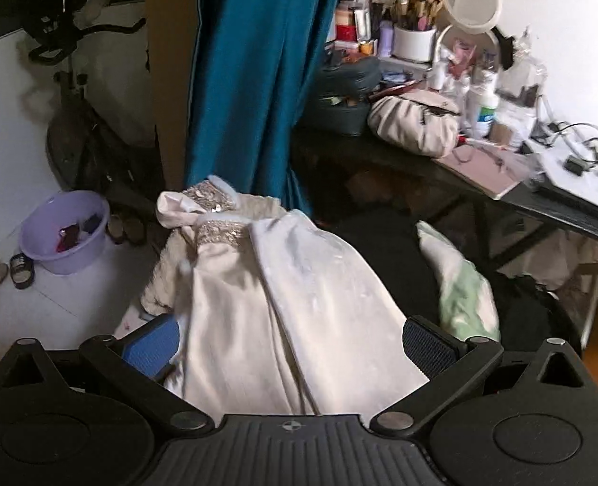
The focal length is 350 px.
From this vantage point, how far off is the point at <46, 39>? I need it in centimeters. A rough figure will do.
From where the picture was taken, the point at <46, 39> is about 97 cm away.
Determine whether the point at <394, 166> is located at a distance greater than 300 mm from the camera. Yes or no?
Yes
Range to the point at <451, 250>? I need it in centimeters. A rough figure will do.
From where the picture was taken, the point at <451, 250> is about 56 cm away.
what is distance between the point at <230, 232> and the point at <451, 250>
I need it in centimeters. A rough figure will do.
The Euclidean distance from the point at <230, 232> to the point at <451, 250> measures 38 cm.
